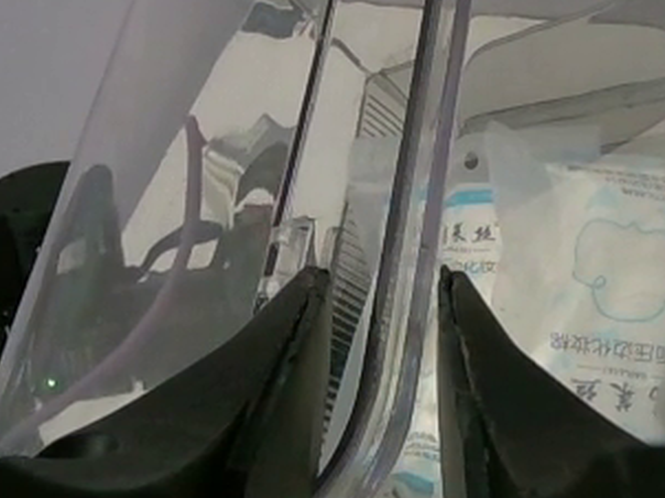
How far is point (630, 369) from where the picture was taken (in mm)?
285

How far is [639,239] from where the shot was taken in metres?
0.307

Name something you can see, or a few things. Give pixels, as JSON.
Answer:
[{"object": "raised lid", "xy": [269, 29]}]

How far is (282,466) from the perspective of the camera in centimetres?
10.5

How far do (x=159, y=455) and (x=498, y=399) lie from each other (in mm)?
35

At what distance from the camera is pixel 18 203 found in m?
0.394

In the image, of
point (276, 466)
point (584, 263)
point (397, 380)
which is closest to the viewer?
point (276, 466)

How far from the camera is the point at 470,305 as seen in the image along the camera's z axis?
125 mm

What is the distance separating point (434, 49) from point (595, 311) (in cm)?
16.7

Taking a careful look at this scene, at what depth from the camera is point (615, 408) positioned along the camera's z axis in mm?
278

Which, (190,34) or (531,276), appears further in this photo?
(190,34)

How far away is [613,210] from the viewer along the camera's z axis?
0.313 meters

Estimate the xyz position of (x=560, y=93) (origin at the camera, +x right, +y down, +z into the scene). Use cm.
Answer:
(9.4, -6.4, 34.5)

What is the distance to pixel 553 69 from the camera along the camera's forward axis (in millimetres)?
340

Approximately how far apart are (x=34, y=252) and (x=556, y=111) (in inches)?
9.20

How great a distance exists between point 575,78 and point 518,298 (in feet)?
0.320

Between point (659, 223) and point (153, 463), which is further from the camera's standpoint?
point (659, 223)

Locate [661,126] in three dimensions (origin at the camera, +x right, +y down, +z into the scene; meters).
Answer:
(0.130, -0.048, 0.328)
